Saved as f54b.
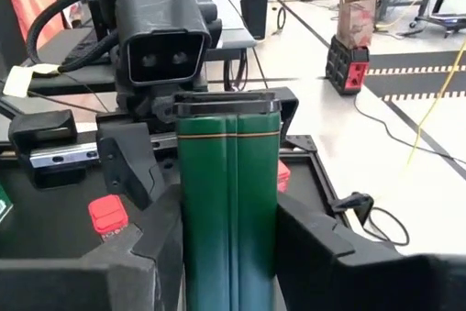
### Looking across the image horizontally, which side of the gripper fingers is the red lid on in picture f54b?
left

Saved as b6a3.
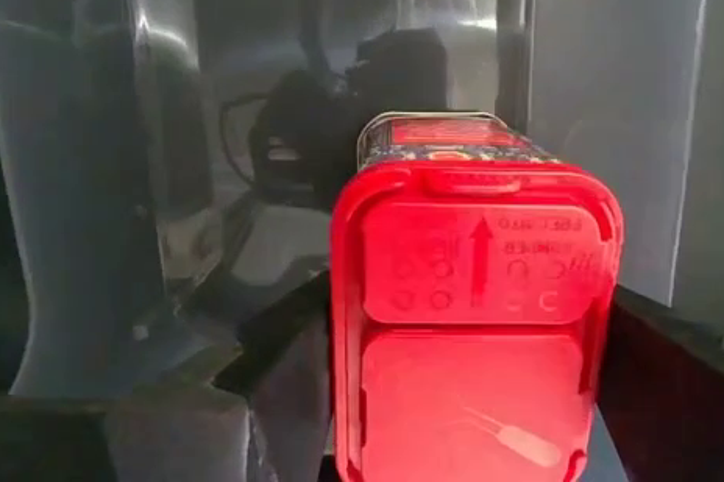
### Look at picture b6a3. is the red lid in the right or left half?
right

